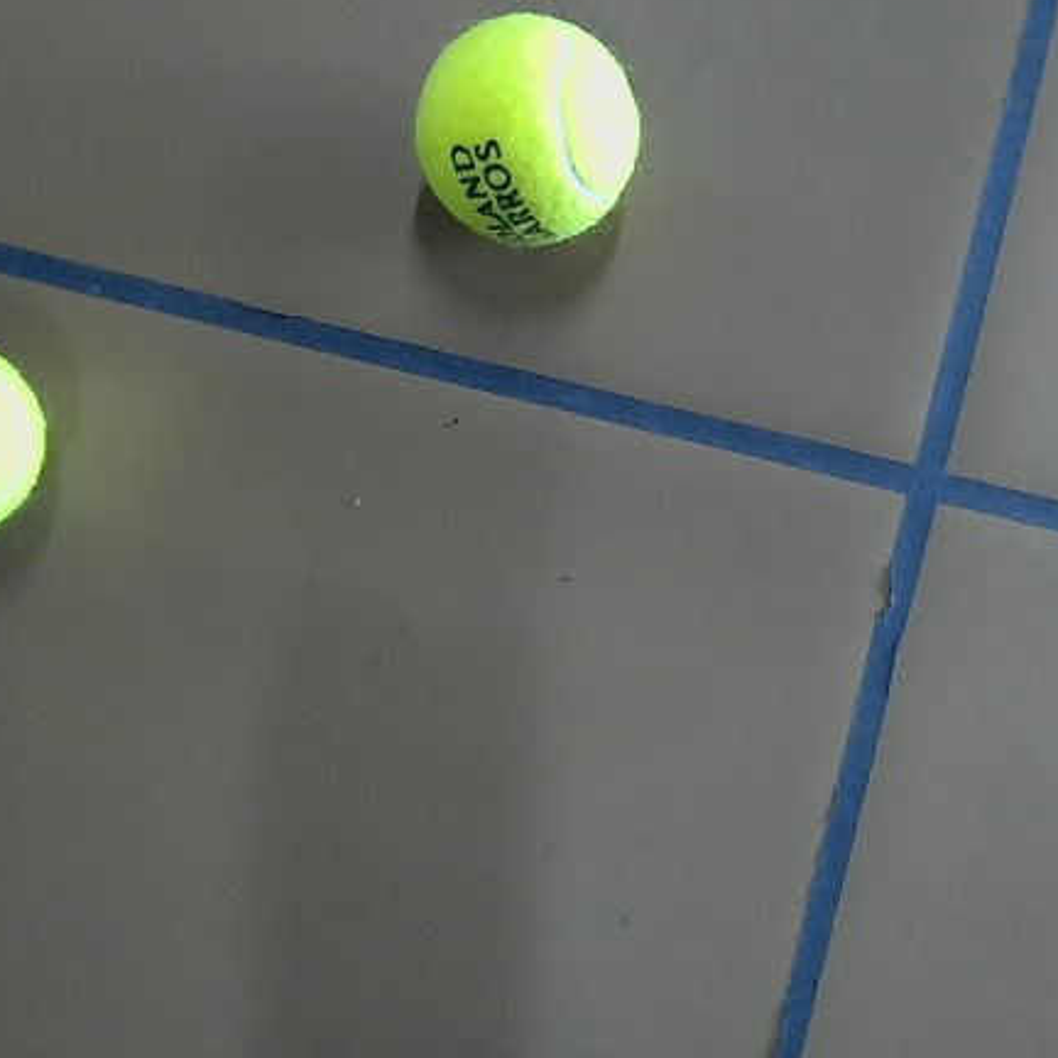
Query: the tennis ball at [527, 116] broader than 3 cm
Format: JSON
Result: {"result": true}
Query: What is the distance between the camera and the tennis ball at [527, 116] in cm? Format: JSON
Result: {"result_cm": 31.8}
